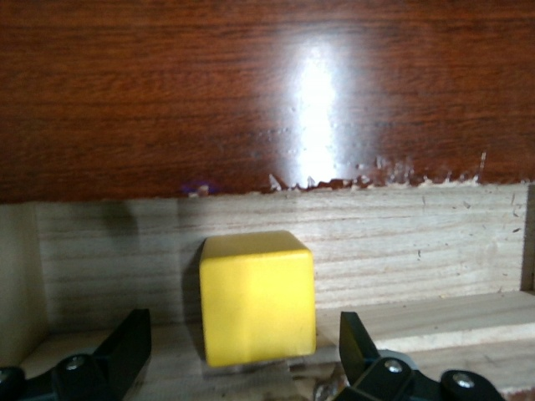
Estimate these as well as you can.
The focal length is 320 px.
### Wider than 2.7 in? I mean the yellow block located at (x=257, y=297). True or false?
False

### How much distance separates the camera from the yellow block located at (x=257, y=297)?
Around 14.3 cm

